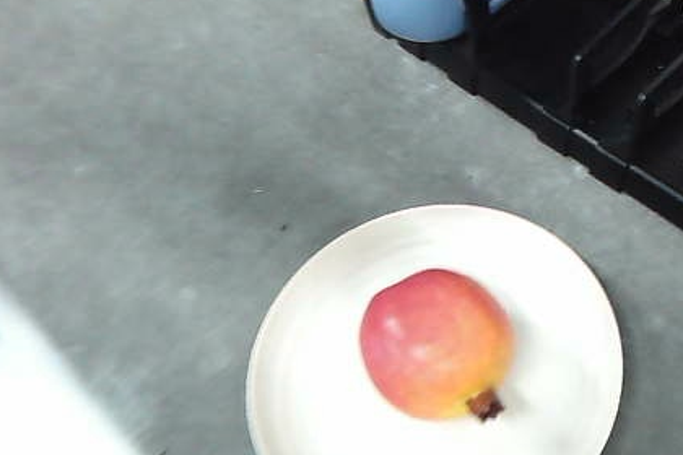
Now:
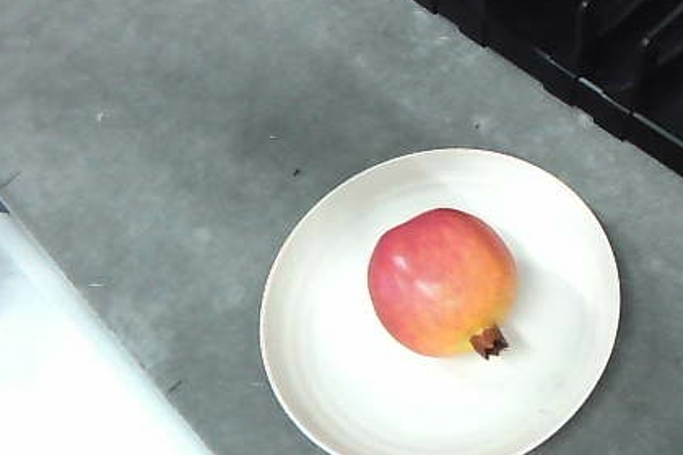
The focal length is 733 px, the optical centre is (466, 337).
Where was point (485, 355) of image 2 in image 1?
[481, 418]
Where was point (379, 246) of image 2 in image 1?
[370, 307]
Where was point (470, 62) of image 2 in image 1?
[460, 111]
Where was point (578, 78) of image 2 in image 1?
[572, 130]
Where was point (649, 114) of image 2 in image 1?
[647, 167]
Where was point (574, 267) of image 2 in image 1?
[574, 326]
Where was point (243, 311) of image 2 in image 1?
[230, 375]
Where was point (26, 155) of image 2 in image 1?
[4, 211]
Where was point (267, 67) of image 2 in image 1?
[252, 117]
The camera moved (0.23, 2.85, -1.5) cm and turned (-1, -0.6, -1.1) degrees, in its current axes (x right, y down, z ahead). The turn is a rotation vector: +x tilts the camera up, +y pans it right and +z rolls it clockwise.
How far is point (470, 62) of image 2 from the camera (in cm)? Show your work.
Same point in image 1: (460, 111)
Lens distortion: small
With the camera's turn undone = (460, 111) rotated by (1, 0.6, 1.1) degrees = (472, 97)
Parallax in y = 97 − 62 = 35 px
Pixels from centre = 97 − 337 = -240 px
Depth = (focal length × move down − pixels from centre × move ahead) ÷ parallax = (733 × 2.85 − (-240) × (-1.5)) ÷ 35 = (2089.05 − 360) ÷ 35 = 1729.05 ÷ 35 = 49.4 cm
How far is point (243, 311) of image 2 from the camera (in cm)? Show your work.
Same point in image 1: (230, 375)
Lens distortion: small
With the camera's turn undone = (230, 375) rotated by (1, 0.6, 1.1) degrees = (238, 358)
Parallax in y = 358 − 311 = 47 px
Pixels from centre = 358 − 337 = 21 px
Depth = (focal length × move down − pixels from centre × move ahead) ÷ parallax = (733 × 2.85 − 21 × (-1.5)) ÷ 47 = (2089.05 − (-31.5)) ÷ 47 = 2120.55 ÷ 47 = 45.1 cm
